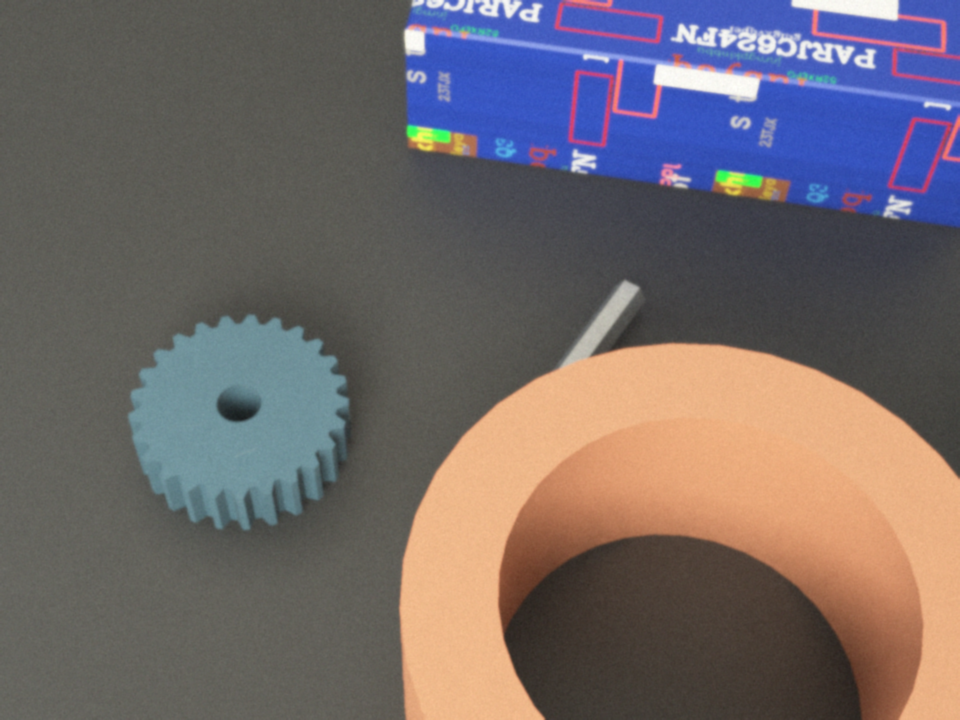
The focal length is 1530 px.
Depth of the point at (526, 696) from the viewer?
Approx. 10.4 inches
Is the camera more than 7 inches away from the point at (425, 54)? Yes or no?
Yes
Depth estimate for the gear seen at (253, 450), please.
Approx. 13.0 inches
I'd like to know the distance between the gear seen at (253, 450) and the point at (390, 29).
Approx. 5.7 inches
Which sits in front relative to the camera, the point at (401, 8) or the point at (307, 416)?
The point at (307, 416)
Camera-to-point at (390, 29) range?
Approx. 16.6 inches
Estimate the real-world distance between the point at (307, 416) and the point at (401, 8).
Approx. 5.7 inches
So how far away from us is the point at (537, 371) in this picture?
Approx. 14.1 inches
